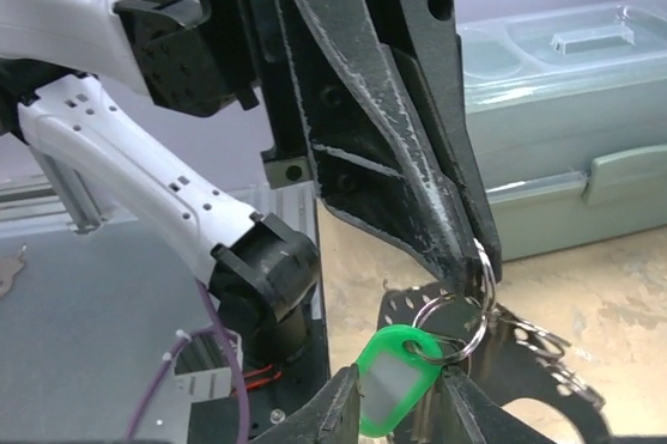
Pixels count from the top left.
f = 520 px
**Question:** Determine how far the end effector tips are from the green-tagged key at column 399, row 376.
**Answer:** About 5 millimetres

